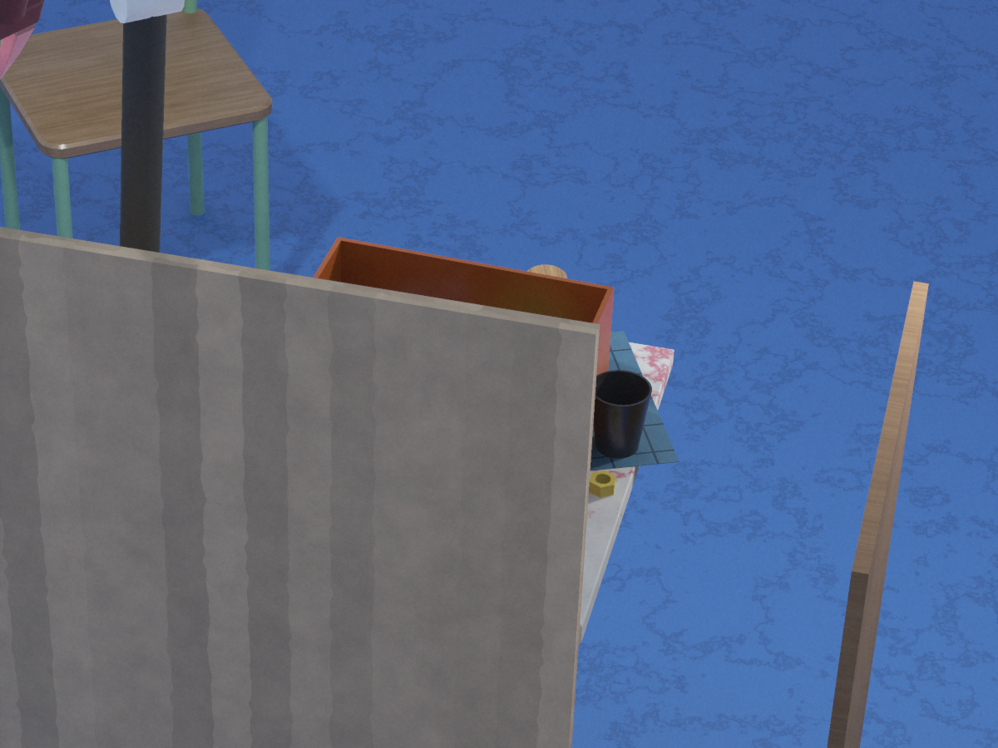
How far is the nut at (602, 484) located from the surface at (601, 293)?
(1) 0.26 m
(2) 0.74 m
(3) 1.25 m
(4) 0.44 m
1
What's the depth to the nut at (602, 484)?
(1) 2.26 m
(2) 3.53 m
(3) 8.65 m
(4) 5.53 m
2
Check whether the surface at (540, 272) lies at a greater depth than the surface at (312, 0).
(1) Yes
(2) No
2
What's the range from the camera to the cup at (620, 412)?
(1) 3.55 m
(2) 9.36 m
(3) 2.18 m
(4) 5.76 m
1
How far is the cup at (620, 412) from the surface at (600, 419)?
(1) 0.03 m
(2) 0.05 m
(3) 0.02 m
1
